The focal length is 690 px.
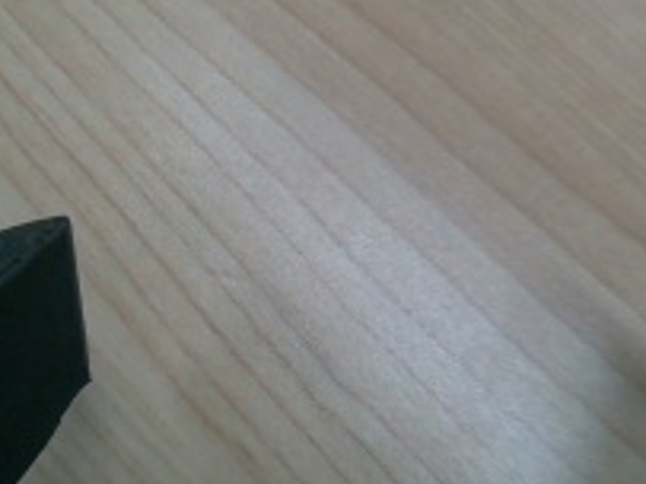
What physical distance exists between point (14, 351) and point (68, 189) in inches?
2.42

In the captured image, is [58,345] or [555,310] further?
[555,310]

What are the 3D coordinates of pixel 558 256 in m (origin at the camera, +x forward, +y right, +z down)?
(0.122, 0.042, 0.003)

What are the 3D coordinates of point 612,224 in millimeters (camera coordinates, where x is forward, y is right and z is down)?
(124, 53, -3)

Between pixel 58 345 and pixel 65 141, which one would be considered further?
pixel 65 141

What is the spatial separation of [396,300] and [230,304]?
28mm

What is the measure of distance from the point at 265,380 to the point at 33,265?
49mm

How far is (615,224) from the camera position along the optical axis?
4.90 inches

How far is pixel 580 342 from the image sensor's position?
0.12 meters

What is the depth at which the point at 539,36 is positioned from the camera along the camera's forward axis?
0.14 metres

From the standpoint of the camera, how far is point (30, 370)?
0.08 meters

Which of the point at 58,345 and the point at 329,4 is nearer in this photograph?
the point at 58,345

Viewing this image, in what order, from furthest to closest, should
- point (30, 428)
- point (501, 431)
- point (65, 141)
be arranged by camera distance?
point (65, 141) → point (501, 431) → point (30, 428)

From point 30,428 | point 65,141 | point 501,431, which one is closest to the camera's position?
point 30,428

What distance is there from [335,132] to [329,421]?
54mm

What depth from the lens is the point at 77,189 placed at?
13.0 centimetres

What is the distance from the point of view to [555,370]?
115mm

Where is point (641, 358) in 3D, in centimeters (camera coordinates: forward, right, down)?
(11.5, 5.4, 2.0)

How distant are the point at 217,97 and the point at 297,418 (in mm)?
64

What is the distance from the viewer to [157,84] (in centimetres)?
13.8

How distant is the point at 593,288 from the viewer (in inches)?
4.73

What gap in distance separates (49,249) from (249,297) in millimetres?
45

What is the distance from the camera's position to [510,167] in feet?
0.42
